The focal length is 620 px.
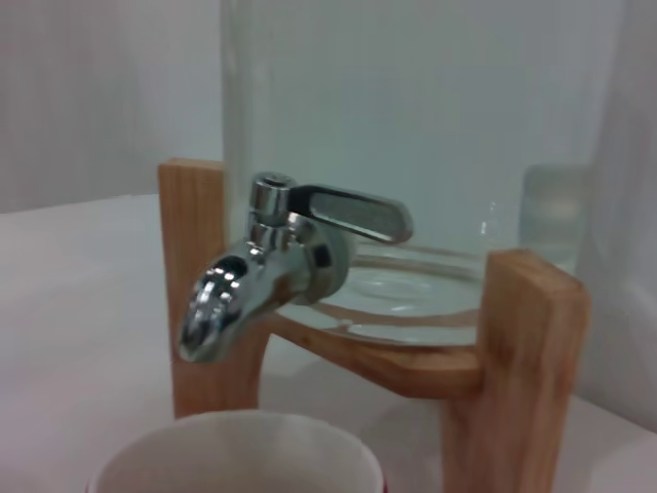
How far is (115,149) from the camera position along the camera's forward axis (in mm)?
714

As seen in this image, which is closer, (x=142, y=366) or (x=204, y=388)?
(x=204, y=388)

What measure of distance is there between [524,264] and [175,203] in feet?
0.501

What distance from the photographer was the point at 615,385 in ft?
1.279

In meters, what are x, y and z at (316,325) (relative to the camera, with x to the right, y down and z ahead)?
(-0.008, 0.030, 0.249)

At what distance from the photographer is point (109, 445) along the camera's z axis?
339 millimetres

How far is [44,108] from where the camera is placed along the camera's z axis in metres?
0.778

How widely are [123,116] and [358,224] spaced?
559mm

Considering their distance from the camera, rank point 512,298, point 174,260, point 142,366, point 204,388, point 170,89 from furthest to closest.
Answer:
1. point 170,89
2. point 142,366
3. point 204,388
4. point 174,260
5. point 512,298

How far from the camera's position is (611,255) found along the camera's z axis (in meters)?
0.367

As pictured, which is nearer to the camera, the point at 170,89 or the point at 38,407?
the point at 38,407

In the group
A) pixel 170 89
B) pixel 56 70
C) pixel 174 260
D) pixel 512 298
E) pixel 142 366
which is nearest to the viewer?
pixel 512 298

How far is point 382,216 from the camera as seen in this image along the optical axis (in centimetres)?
19.4

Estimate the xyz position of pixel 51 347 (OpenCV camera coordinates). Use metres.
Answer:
(-0.193, 0.066, 0.426)

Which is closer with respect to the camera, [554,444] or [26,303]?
[554,444]

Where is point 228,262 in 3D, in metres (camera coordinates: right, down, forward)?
(-0.037, 0.004, 0.213)

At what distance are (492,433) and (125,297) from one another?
361 millimetres

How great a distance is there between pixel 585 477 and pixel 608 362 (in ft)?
0.256

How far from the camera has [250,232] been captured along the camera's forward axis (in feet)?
0.703

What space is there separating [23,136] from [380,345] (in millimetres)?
754

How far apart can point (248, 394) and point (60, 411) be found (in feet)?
0.376

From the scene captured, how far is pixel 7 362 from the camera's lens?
1.331ft

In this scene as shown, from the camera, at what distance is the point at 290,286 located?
22.1 centimetres
